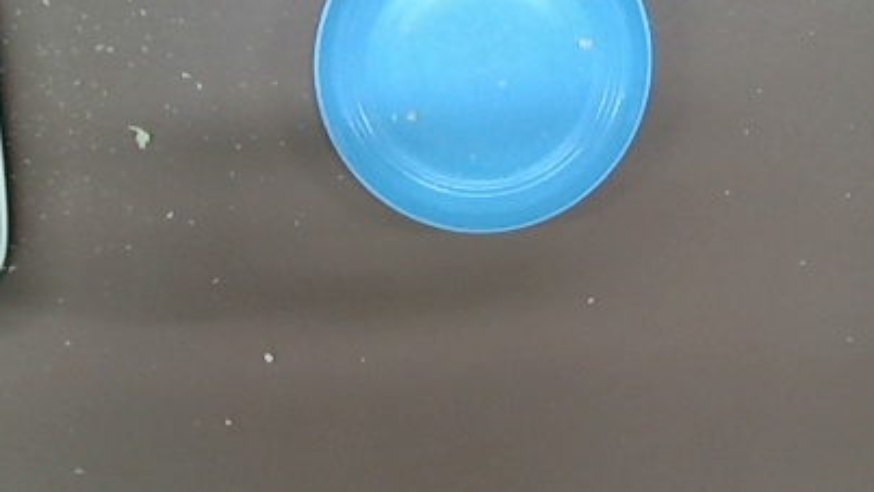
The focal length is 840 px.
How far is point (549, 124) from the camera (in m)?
0.523
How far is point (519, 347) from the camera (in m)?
0.582
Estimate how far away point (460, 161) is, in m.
0.527
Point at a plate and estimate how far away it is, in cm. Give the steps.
Location: (484, 44)
Opposite edges: (315, 61), (651, 61)
Size in the image = 651 - 315 = 336 px
Real size: about 19.8 cm
Distance from the camera = focal length * real size / size in the image = 840 * 19.8 / 336 = 49.5 cm
